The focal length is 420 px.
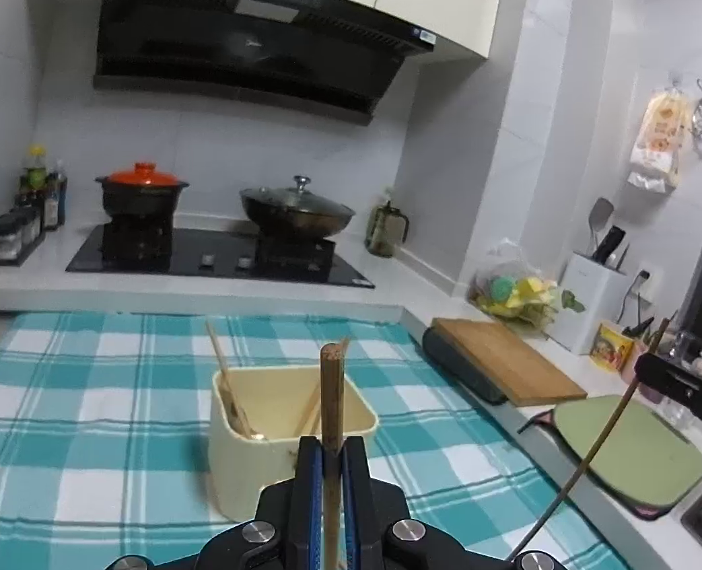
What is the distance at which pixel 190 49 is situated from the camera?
3.093 feet

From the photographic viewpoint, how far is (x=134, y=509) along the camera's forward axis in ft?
1.134

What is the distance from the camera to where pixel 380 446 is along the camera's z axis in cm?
55.6

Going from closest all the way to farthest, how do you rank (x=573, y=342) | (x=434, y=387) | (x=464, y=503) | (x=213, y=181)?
(x=464, y=503)
(x=434, y=387)
(x=573, y=342)
(x=213, y=181)

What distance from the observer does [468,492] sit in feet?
1.642

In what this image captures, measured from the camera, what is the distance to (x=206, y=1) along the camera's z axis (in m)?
0.820

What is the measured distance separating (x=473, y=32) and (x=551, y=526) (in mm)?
1194

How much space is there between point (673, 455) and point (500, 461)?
1.246 feet

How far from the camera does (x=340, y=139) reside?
53.87 inches

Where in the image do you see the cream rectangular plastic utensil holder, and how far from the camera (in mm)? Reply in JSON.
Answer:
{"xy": [250, 470], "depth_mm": 350}

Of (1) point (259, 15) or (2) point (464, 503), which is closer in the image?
(2) point (464, 503)

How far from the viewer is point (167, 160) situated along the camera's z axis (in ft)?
3.836

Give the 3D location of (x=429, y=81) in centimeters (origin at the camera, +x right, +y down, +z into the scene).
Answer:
(27.8, -72.0, 131.7)

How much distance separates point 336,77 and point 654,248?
101.5 centimetres

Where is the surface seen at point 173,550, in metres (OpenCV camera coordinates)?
(-0.172, 0.254, 0.316)

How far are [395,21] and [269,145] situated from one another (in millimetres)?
574

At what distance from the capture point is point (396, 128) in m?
1.430

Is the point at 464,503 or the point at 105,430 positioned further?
the point at 464,503

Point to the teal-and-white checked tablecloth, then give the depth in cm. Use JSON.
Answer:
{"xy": [62, 437], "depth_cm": 40.2}
